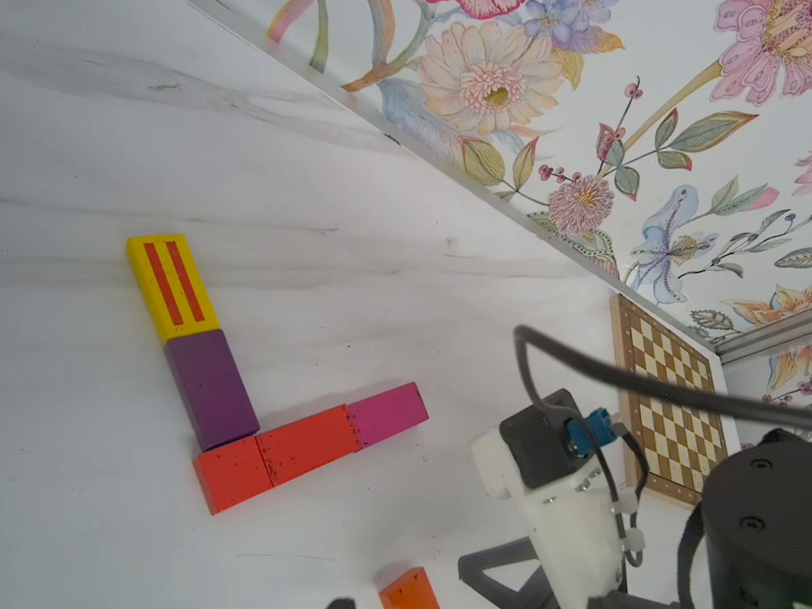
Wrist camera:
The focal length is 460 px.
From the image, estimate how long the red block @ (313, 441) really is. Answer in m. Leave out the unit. 0.055
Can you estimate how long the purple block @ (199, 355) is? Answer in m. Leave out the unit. 0.060
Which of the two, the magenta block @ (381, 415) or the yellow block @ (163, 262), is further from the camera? magenta block
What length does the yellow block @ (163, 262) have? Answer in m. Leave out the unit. 0.056
